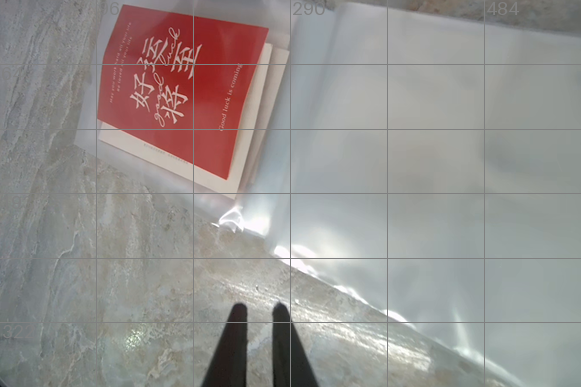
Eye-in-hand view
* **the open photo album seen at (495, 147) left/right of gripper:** right
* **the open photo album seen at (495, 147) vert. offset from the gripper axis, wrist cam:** 3.0 centimetres up
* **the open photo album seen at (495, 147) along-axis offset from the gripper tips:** 6.2 centimetres
